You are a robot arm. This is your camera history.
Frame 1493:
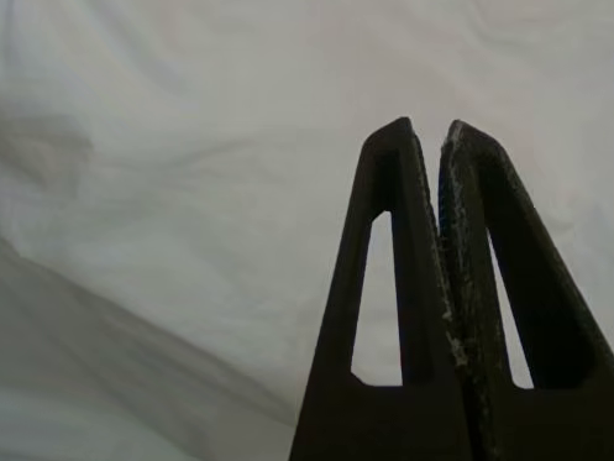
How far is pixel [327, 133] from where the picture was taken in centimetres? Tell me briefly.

35.2cm from the camera.

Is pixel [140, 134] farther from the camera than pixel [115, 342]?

no

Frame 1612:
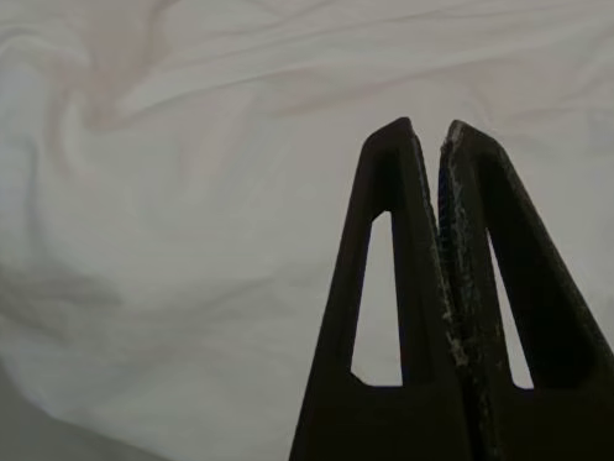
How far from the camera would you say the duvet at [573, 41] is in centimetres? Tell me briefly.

46.4cm from the camera.

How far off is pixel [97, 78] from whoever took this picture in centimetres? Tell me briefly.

Close to 40.0cm.

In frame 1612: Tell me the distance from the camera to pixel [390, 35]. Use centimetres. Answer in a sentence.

It's about 46.3cm away.

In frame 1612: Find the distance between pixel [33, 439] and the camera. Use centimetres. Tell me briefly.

55.4cm, roughly.

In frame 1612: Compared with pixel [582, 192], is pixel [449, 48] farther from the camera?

yes

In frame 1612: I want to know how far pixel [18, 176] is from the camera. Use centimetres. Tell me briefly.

About 35.9cm.

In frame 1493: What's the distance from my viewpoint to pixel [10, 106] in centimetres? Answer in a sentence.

It's roughly 32.8cm from the lens.

